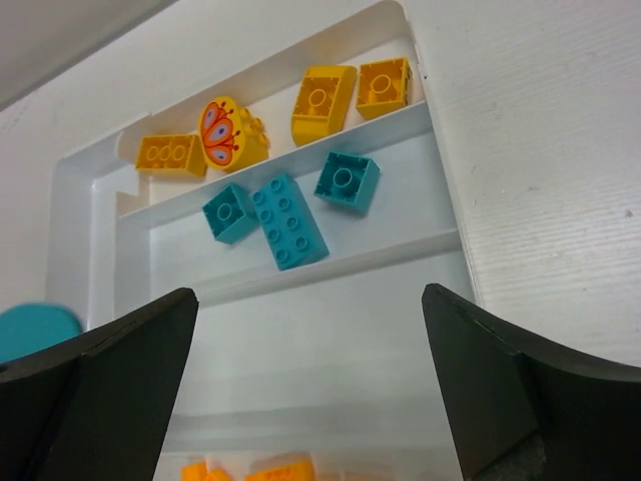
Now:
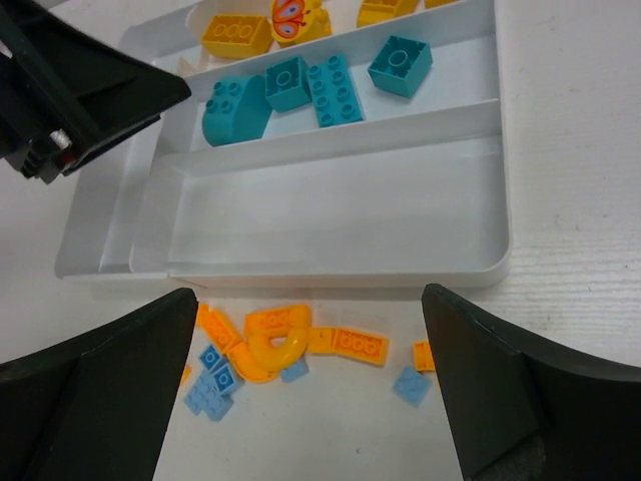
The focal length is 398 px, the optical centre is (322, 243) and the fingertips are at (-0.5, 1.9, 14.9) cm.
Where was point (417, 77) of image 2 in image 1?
[367, 193]
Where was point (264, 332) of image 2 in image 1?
out of view
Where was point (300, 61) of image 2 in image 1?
[237, 191]
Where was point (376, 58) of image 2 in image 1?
[319, 179]
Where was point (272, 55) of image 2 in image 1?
[209, 186]
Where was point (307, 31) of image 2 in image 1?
[242, 154]
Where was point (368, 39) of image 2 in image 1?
[307, 157]
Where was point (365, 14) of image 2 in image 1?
[298, 124]
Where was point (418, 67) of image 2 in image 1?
[366, 184]
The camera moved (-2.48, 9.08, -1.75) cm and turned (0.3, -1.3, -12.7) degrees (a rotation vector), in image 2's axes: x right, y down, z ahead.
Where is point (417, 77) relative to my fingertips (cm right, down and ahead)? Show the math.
In image 1: (367, 193)
Lens distortion: small
Without the rotation = (367, 193) rotated by (-0.3, 1.3, 12.7) degrees = (386, 207)
Parallax in y = 207 - 77 = 130 px
Pixels from centre = 207 - 243 = -36 px
Depth = (focal length * move down - pixels from centre * move ahead) / parallax = (398 * 9.08 - (-36) * (-1.75)) / 130 = (3613.84 - 63) / 130 = 3550.84 / 130 = 27.3 cm
Right of the camera = (x - centre x) * depth / focal length = (417 - 322) * 27.3 / 398 = 6.5 cm
Down from the camera = (y - centre y) * depth / focal length = (77 - 243) * 27.3 / 398 = -11.4 cm
Offset = (right, down, depth) - fingertips = (6.5, -11.4, 27.3) - (-0.5, 1.9, 14.9) = (7.0, -13.3, 12.4) cm
Between the fingers? no
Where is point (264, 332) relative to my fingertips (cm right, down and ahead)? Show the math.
In image 1: out of view, so can't triangulate
Estimated depth ≈ 26.5 cm
Right of the camera = (x - centre x) * depth / focal length = (264 - 322) * 26.5 / 398 = -3.9 cm
Down from the camera = (y - centre y) * depth / focal length = (332 - 243) * 26.5 / 398 = 5.9 cm
Offset = (right, down, depth) - fingertips = (-3.9, 5.9, 26.5) - (-0.5, 1.9, 14.9) = (-3.4, 4.0, 11.6) cm
Between the fingers? no
